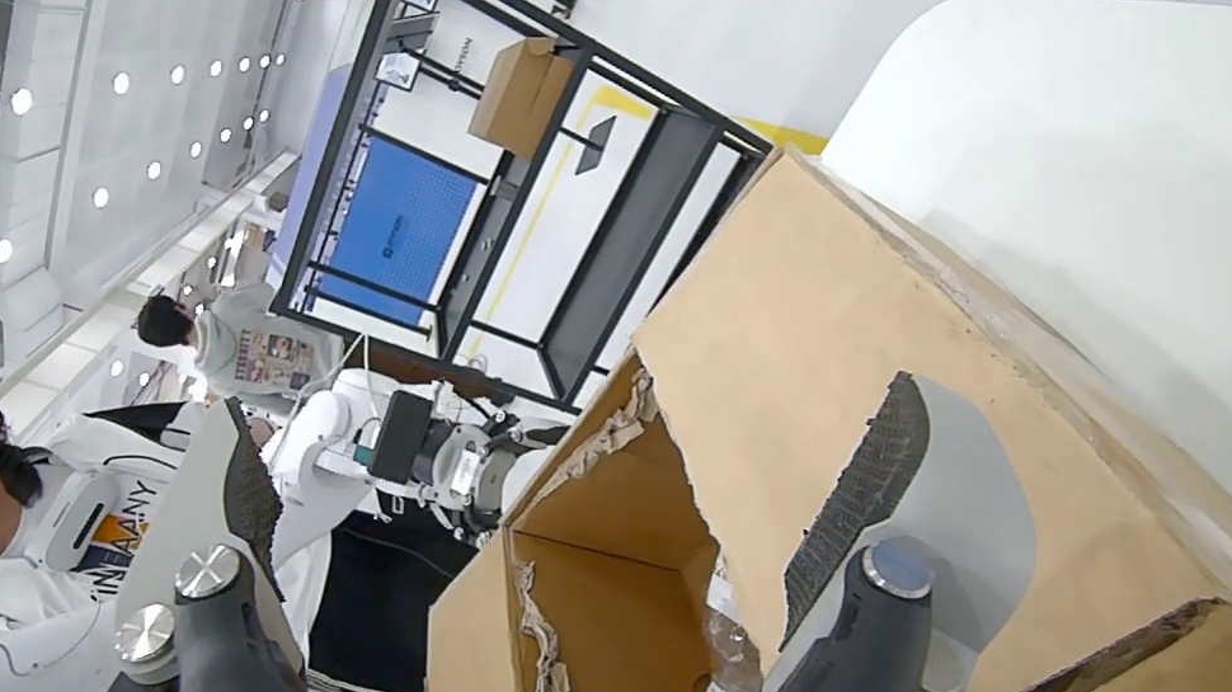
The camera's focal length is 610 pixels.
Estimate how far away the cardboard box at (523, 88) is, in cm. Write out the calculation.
True size ≈ 22.9 cm
Edge pixels: (498, 145), (546, 38)
Size in pixels = √((546 − 498)² + (145 − 38)²) = 117 px
Depth = focal length × true size ÷ size in pixels = 610 × 22.9 ÷ 117 = 119.4 cm
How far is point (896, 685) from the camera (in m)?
0.063
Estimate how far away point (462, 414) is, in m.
0.558
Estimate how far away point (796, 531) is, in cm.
20.1
